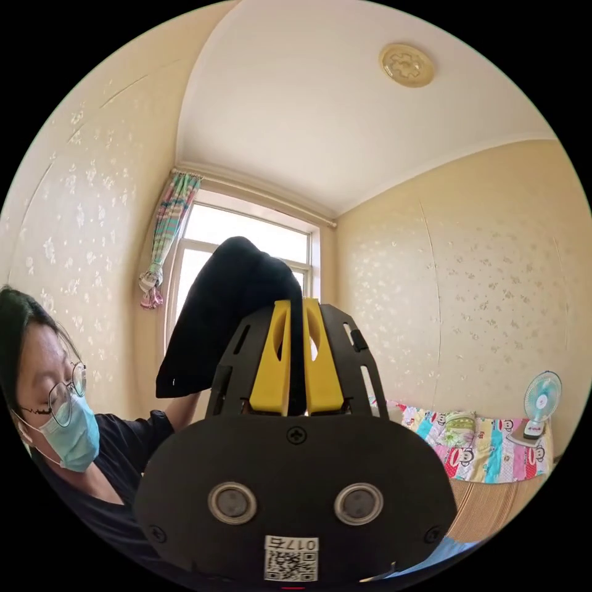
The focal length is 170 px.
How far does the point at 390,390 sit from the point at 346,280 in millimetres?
1624

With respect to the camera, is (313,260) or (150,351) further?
(313,260)

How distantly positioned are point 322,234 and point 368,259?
0.895 meters

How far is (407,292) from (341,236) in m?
1.457

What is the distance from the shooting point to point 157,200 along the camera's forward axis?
135.2 centimetres

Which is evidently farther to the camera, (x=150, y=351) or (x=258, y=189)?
(x=258, y=189)

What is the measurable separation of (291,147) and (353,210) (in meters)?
1.426

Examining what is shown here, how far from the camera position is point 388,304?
75.29 inches

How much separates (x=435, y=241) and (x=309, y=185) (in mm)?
1805

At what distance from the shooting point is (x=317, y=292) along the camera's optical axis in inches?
100.24

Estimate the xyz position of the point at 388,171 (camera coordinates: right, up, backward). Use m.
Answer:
(1.243, 1.714, -1.692)

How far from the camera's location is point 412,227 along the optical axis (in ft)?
5.502

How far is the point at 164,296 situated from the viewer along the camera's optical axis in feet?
4.720

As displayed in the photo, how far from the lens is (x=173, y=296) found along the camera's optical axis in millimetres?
1601

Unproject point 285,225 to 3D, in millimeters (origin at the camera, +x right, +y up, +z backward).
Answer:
(-131, 1230, -2611)

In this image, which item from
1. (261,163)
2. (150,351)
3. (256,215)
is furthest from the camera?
(256,215)

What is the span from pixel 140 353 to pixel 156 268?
832 millimetres

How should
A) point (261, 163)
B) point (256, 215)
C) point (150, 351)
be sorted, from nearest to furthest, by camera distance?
point (150, 351), point (261, 163), point (256, 215)

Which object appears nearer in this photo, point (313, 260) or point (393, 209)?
point (393, 209)

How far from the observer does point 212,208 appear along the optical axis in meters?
2.010

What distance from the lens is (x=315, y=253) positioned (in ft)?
8.839

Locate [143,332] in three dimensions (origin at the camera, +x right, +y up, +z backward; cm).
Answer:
(-143.6, -28.5, -127.8)

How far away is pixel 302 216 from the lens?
2479mm
